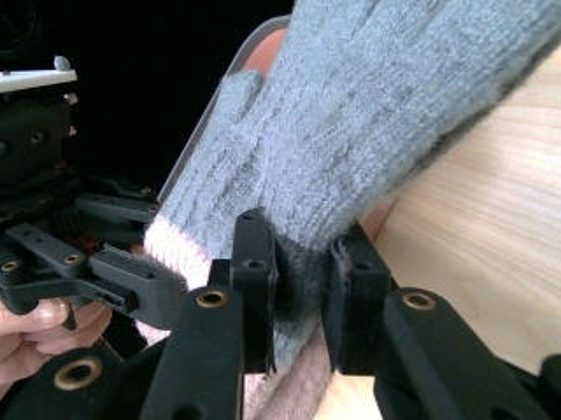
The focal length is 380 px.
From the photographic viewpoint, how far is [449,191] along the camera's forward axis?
26.6cm

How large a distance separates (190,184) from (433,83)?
3.68 inches

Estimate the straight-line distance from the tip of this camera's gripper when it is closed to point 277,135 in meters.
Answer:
0.03

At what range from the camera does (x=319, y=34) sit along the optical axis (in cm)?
11.0

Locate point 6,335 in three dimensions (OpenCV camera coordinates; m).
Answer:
(-0.135, 0.062, 0.178)

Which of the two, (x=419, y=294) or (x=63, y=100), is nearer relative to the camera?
(x=419, y=294)

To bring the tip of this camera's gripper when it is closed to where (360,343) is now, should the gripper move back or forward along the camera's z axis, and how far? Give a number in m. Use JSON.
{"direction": "back", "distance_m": 0.037}

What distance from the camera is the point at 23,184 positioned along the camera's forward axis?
18.1cm

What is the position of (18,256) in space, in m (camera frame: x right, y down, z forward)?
(-0.108, 0.019, 0.149)

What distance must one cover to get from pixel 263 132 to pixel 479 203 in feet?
0.62

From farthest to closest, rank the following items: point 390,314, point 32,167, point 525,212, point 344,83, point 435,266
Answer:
point 435,266, point 525,212, point 32,167, point 344,83, point 390,314

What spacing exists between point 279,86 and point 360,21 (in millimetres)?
31

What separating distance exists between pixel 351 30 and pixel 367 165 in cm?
3.8

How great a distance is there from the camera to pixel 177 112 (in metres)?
0.96

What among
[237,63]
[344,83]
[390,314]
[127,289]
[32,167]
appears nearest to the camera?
[390,314]

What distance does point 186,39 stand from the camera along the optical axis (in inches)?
35.40

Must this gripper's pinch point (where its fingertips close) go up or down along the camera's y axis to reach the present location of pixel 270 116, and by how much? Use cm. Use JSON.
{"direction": "up", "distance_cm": 3.5}

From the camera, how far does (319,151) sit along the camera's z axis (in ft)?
0.30

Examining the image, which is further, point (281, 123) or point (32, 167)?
point (32, 167)

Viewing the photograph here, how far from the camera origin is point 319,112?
0.318 feet

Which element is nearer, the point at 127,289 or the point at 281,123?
the point at 281,123

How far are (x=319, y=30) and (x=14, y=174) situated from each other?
0.525ft

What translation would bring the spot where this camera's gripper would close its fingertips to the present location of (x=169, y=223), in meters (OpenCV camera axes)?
(-0.046, -0.001, 0.039)

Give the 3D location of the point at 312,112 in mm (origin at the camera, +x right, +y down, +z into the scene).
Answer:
(8, -25, 98)

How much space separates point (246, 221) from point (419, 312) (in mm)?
46

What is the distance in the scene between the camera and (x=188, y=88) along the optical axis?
946 millimetres

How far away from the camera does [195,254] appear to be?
0.439 feet
